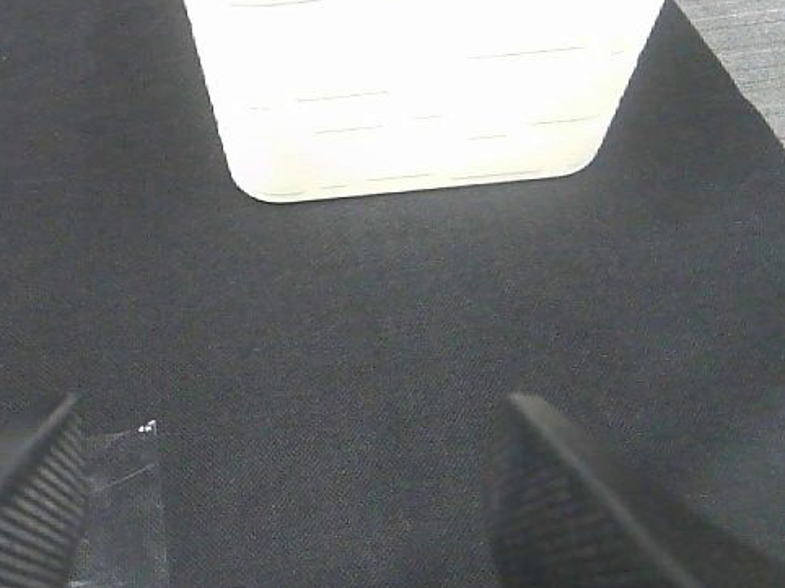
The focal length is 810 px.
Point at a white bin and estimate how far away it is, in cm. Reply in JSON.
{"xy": [403, 35], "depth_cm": 36.5}
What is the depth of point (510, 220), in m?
0.449
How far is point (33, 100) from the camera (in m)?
0.528
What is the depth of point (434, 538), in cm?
34.5
